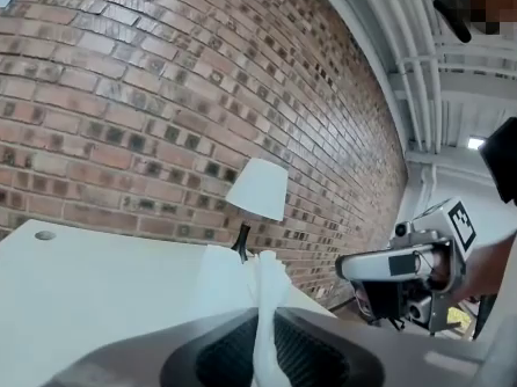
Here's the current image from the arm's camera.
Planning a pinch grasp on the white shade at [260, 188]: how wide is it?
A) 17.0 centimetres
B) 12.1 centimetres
A
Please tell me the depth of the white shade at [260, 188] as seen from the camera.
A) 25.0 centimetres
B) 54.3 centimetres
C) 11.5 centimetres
B
